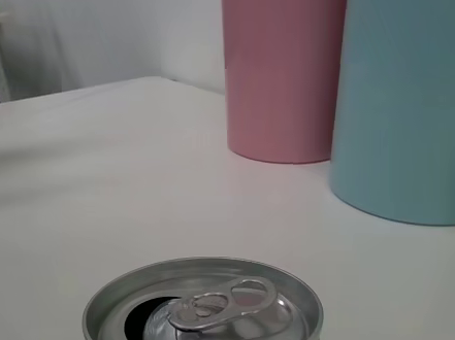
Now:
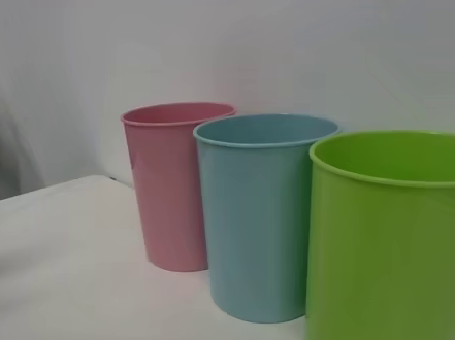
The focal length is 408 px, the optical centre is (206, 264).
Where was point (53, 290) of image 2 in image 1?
[104, 177]
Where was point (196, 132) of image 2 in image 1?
out of view
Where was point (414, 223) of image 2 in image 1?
out of view
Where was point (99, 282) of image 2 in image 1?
[166, 171]
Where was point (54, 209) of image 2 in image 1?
[103, 103]
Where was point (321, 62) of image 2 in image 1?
out of view
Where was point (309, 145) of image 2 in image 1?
out of view
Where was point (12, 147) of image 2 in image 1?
[55, 64]
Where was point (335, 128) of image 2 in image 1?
out of view
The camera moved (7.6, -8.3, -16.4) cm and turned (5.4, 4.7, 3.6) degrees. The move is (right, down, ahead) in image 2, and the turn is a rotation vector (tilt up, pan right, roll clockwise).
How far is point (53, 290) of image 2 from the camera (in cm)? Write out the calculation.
Match in image 1: (104, 177)
Lens distortion: small
Corrected for the turn = (104, 177) rotated by (-5.4, -4.7, -3.6) degrees = (65, 223)
Shift in y = 223 - 290 = -67 px
Pixels from centre = 223 - 264 = -41 px
Depth = (focal length × move down - pixels from centre × move ahead) / shift = (408 × (-8.3) - (-41) × (-16.4)) / (-67) = (-3386.4 - 672.4) / (-67) = -4058.8 / (-67) = 60.6 cm
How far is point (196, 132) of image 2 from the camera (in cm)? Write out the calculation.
Match in image 1: out of view, so can't triangulate
Depth by eye ≈ 46.3 cm
